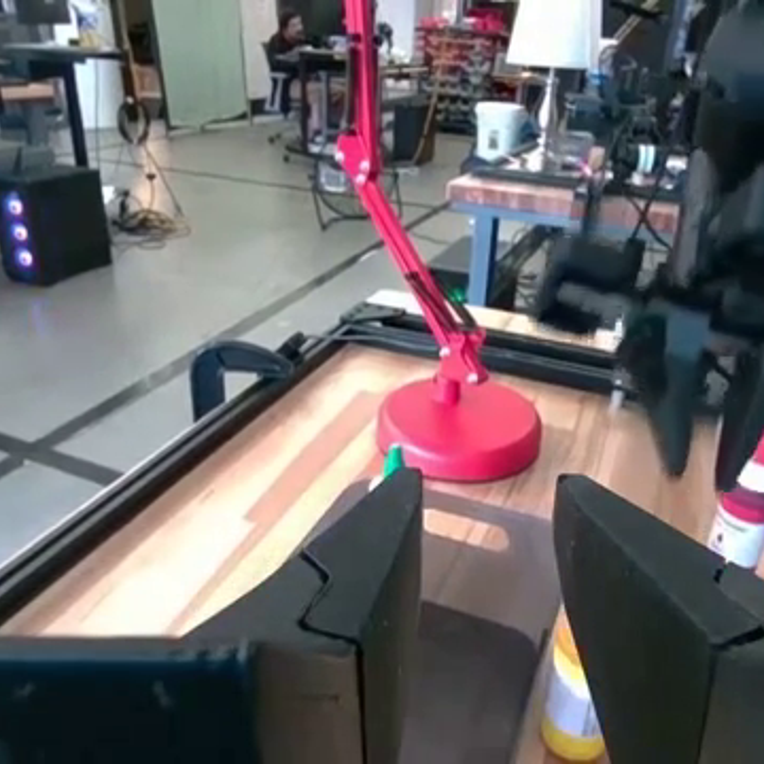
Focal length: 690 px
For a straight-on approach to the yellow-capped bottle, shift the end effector 0.05 m right and 0.22 m down.
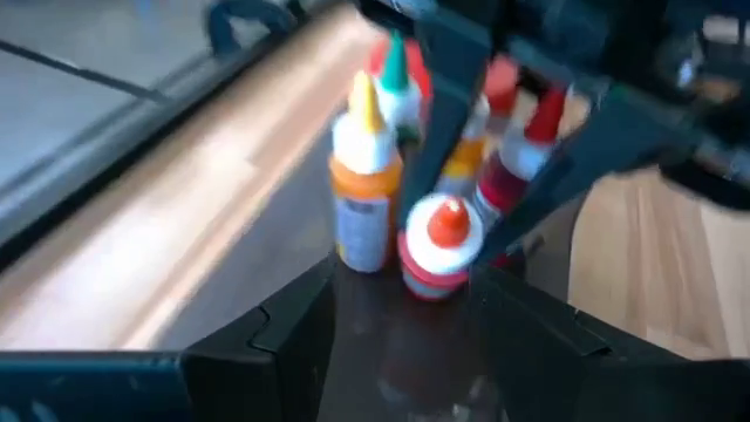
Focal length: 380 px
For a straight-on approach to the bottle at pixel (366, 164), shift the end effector 0.02 m left and 0.02 m up.
